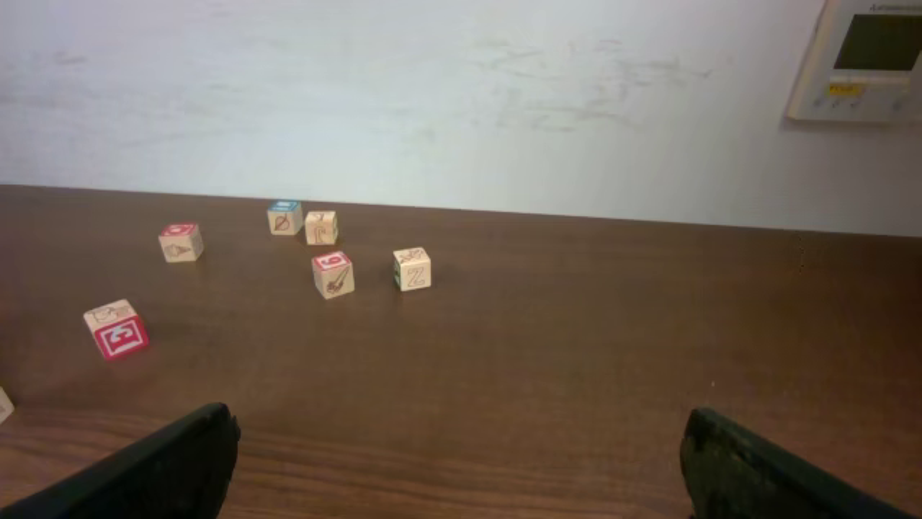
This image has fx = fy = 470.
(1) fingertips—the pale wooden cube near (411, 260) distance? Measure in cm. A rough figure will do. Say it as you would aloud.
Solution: Thirty-six centimetres.
